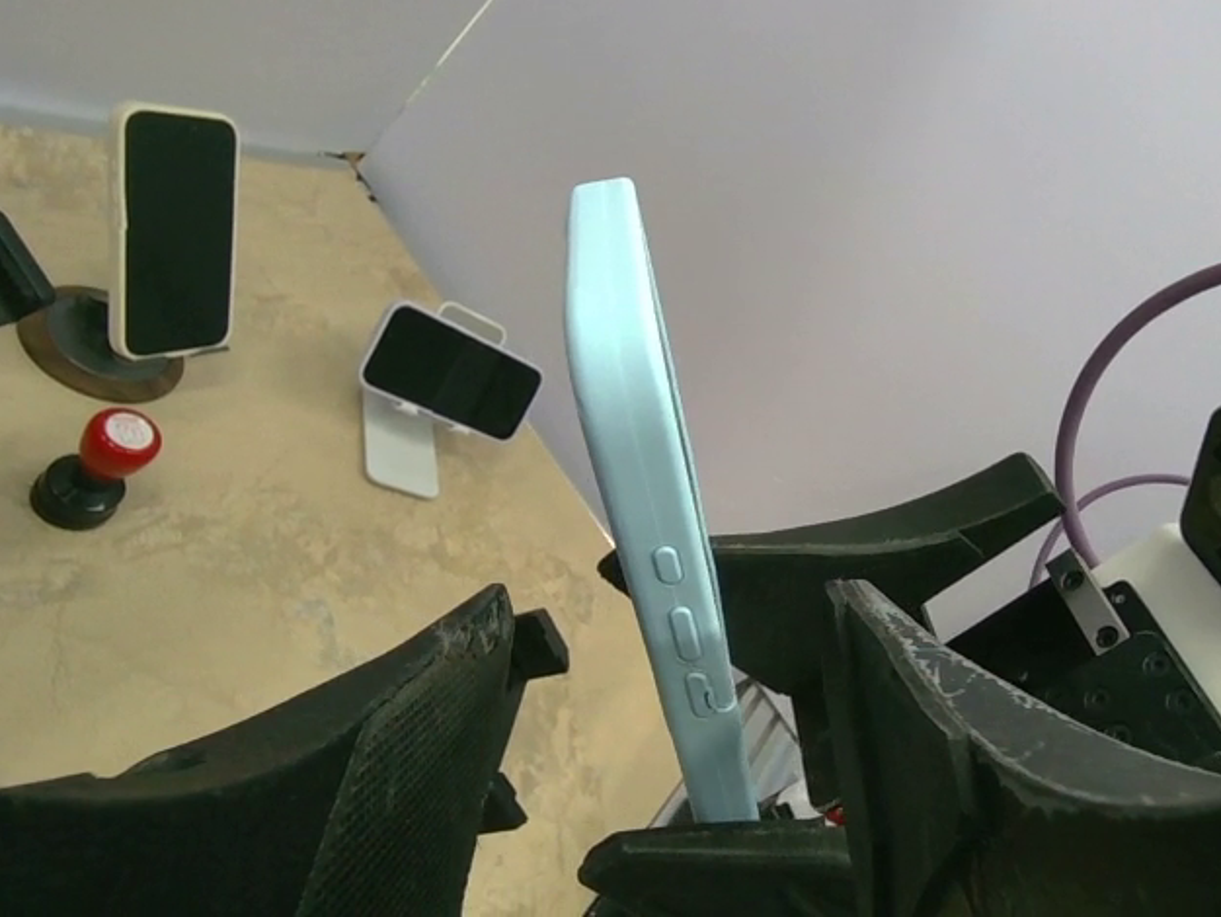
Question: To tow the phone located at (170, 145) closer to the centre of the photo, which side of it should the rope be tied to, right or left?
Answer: right

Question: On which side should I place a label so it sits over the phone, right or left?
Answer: left

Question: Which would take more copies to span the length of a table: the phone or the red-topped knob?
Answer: the red-topped knob

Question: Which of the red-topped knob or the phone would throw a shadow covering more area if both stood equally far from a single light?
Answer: the phone

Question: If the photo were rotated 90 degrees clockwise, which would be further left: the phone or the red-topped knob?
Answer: the red-topped knob

